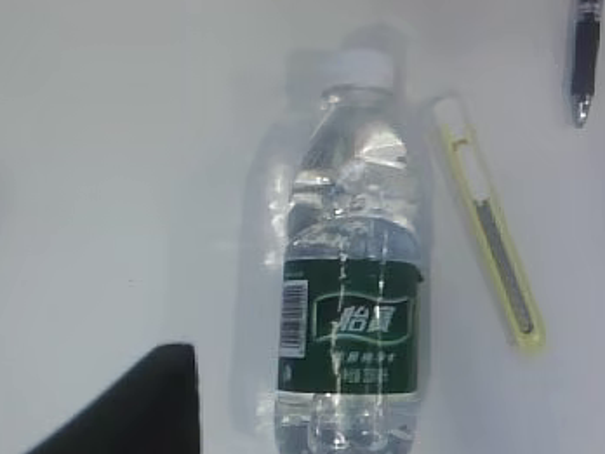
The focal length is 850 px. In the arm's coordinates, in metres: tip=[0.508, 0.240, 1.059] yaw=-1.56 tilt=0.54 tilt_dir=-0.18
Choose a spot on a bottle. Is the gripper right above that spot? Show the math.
Bottle: pixel (348, 364)
Where the gripper would land: (334, 347)
Error right in the picture ≈ 0.006 m
Error up in the picture ≈ -0.006 m
Picture right, in the arm's axes = (cos(yaw), sin(yaw)) = (cos(-1.56), sin(-1.56)) = (0.011, -1.000)
Picture up, in the arm's axes = (-sin(yaw), cos(yaw)) = (1.000, 0.011)
Move = error right × picture right + error up × picture up = 0.006 × (0.011, -1.000) + (-0.006) × (1.000, 0.011) = (-0.006, -0.006) m
Goal = tip + move = (0.508, 0.240) + (-0.006, -0.006) = (0.502, 0.234) m
Length of the move = √((-0.006)² + (-0.006)²) = 0.008 m
Lined up (within 0.02 m)? 0.008 < 0.02, so yes
